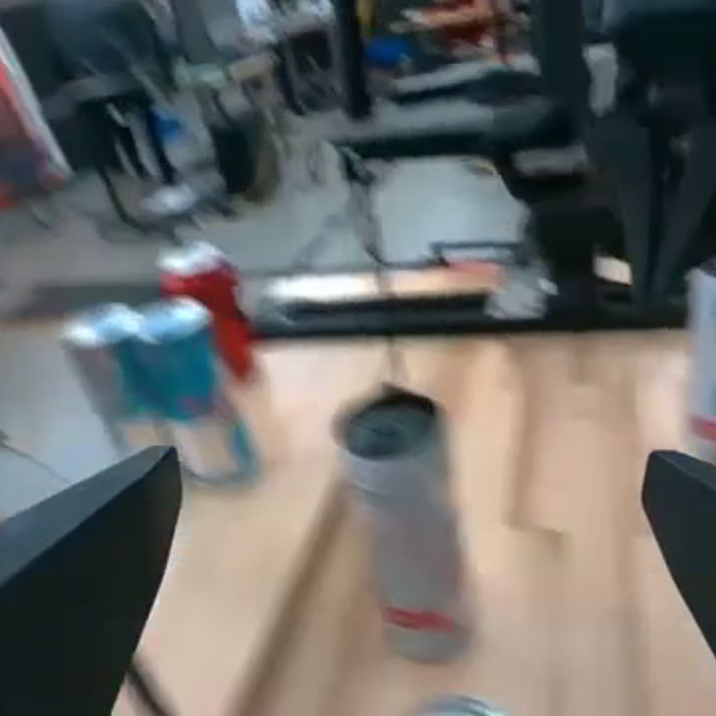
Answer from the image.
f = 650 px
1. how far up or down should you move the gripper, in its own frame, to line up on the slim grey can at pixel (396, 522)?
down: 5 inches
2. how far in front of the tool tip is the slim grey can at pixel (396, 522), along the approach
7 inches
